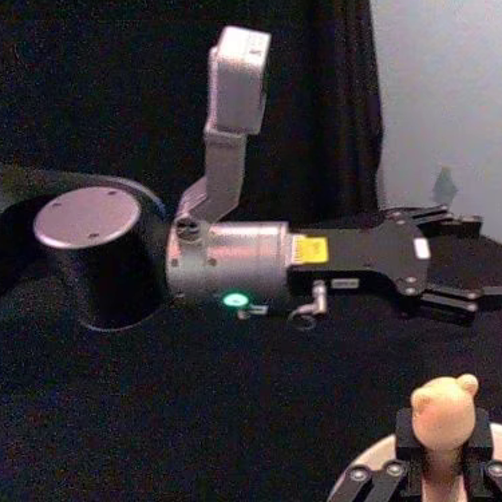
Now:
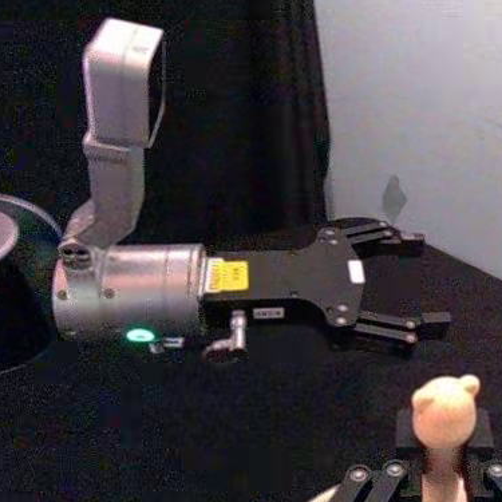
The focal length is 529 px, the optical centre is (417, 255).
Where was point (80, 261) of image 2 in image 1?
[191, 233]
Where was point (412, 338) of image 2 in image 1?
[474, 307]
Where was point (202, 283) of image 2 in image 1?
[288, 255]
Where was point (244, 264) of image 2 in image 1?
[323, 240]
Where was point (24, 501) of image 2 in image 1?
[136, 441]
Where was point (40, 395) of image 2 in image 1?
[138, 357]
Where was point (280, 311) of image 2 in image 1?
[355, 281]
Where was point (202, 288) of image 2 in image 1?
[288, 260]
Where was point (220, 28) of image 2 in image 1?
[282, 28]
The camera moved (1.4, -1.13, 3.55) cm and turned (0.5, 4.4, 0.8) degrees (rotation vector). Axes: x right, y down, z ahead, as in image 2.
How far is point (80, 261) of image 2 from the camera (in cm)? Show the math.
In image 1: (191, 233)
Lens distortion: small
Corrected for the turn = (191, 233) rotated by (-0.5, -4.4, -0.8) degrees = (141, 240)
Parallax in x = 141 - 80 = 61 px
Pixels from centre = 141 - 417 = -276 px
Depth = (focal length * move right - pixels from centre * move ahead) / parallax = (529 * 1.4 - (-276) * 3.55) / 61 = (740.6 - (-979.8)) / 61 = 1720.4 / 61 = 28.2 cm
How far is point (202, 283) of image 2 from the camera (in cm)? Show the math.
In image 1: (288, 255)
Lens distortion: small
Corrected for the turn = (288, 255) rotated by (-0.5, -4.4, -0.8) degrees = (244, 262)
Parallax in x = 244 - 202 = 42 px
Pixels from centre = 244 - 417 = -173 px
Depth = (focal length * move right - pixels from centre * move ahead) / parallax = (529 * 1.4 - (-173) * 3.55) / 42 = (740.6 - (-614.15)) / 42 = 1354.75 / 42 = 32.3 cm
